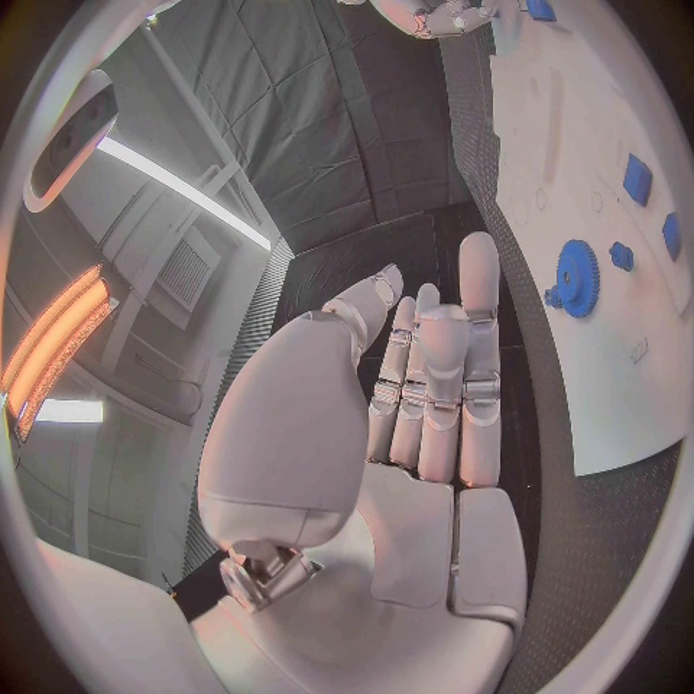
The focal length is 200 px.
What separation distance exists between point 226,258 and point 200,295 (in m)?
0.45

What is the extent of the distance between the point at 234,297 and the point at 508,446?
2184 mm

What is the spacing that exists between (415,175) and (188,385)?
6.634ft

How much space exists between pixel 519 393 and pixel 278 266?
171.7 centimetres

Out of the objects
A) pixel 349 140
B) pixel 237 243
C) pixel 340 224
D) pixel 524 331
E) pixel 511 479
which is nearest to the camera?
pixel 524 331

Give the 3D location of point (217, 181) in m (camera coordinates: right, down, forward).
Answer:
(-1.407, -1.420, 1.510)

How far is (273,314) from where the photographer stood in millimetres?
1290

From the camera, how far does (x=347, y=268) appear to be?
1122 millimetres

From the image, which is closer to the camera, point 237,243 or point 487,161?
point 487,161

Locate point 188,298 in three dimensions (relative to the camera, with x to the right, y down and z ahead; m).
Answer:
(-1.477, -0.365, 1.412)

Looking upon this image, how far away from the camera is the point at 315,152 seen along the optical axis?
87.4cm

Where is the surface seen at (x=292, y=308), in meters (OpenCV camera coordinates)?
(-0.368, -0.204, 1.211)

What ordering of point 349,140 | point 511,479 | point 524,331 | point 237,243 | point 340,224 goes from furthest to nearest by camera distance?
point 237,243
point 340,224
point 349,140
point 511,479
point 524,331

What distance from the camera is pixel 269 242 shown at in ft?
6.25

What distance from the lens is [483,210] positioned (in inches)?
13.86

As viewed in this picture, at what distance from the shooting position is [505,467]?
528 mm

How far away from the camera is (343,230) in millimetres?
1245

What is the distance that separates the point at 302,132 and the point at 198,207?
116.2 cm

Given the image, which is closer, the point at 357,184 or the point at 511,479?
the point at 511,479

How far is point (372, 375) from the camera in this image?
792 mm

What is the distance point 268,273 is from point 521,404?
1824 mm

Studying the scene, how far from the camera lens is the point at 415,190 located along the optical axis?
3.121 feet
